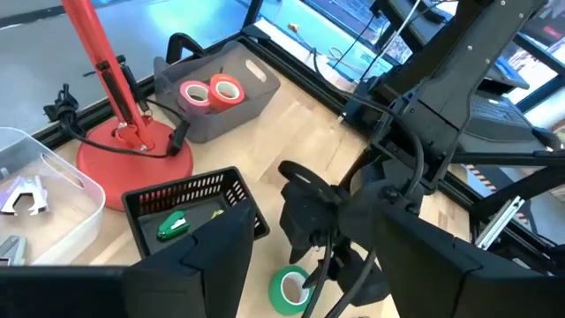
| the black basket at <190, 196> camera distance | 0.406 metres |
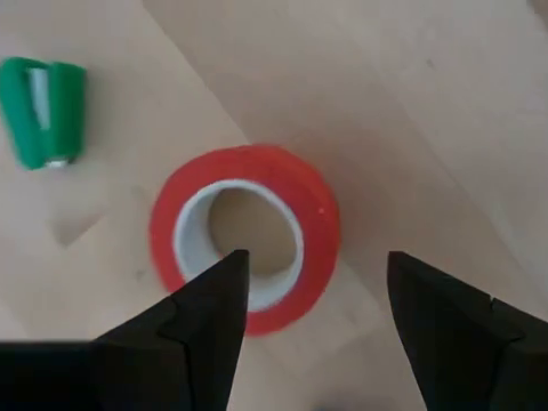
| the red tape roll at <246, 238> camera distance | 0.144 metres |
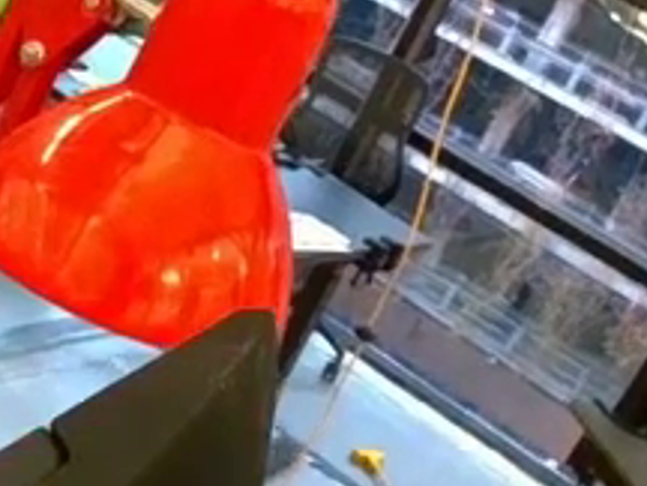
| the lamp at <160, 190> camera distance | 0.311 metres |
